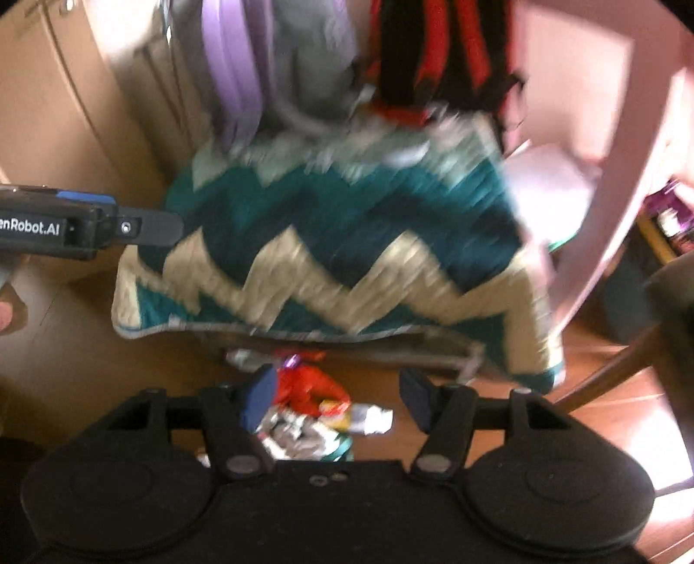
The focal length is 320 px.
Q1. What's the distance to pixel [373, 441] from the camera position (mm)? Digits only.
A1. 597

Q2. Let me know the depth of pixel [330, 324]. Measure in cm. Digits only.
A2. 47.2

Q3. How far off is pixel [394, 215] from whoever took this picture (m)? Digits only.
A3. 0.398

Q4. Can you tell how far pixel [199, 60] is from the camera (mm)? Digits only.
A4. 437

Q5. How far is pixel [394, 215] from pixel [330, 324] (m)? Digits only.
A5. 0.180

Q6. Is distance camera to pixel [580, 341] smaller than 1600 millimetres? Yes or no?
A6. yes

